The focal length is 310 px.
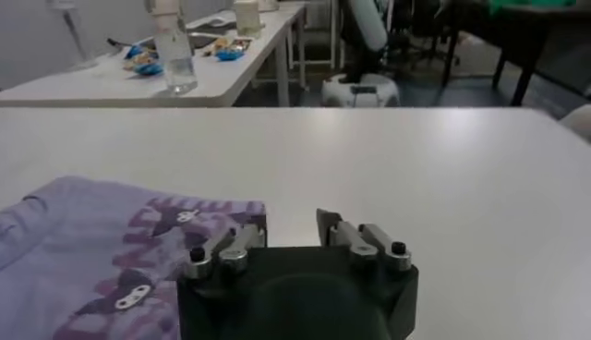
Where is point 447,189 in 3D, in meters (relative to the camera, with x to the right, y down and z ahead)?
(0.175, 0.019, 0.358)

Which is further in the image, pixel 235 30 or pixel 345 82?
pixel 345 82

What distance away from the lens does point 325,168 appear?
1.325 feet

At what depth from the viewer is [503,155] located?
0.41 m

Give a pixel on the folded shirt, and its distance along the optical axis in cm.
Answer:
(102, 263), 28.5 cm

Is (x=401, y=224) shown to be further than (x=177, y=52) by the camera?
No

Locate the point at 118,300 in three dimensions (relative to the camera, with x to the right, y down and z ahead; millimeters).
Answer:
(-149, 105, 251)

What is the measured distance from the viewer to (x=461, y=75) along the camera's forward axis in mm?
3065

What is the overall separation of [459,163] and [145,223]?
391 mm

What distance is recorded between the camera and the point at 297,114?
55.1cm

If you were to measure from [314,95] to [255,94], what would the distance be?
594 millimetres

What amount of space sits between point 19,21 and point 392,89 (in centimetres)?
215.8

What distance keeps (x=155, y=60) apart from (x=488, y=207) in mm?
938

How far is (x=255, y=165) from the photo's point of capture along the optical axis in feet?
1.36

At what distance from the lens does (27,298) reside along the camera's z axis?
0.843 feet

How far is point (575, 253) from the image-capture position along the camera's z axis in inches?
10.85

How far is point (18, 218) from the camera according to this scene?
0.34m

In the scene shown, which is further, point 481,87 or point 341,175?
point 481,87
